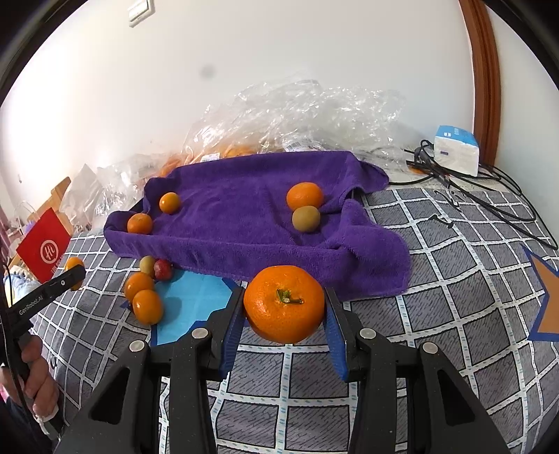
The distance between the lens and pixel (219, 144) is 40.7 cm.
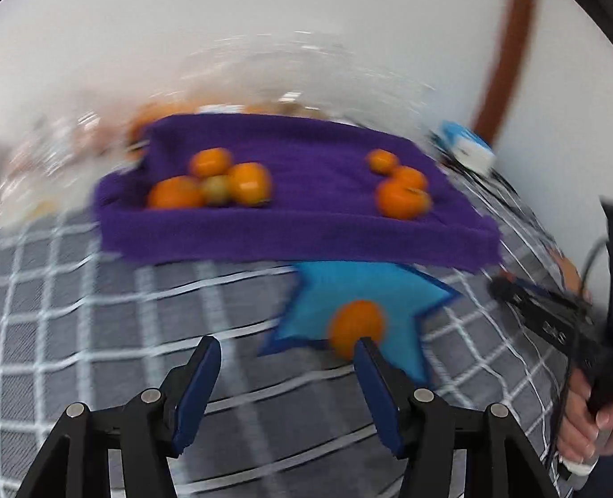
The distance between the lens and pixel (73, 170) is 19.9 cm.
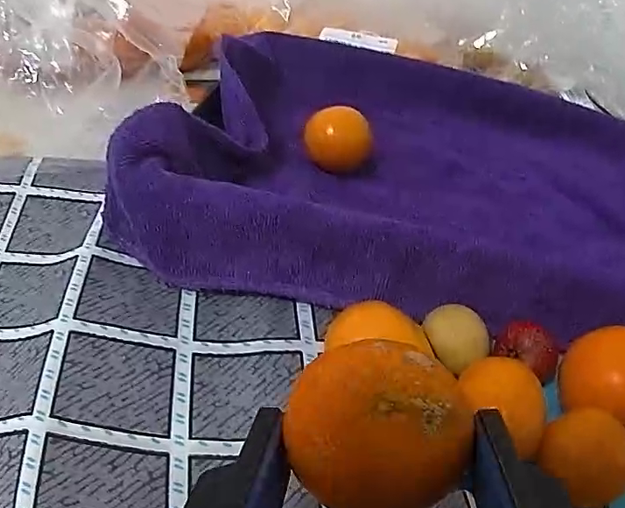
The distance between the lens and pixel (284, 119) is 30.5 cm.
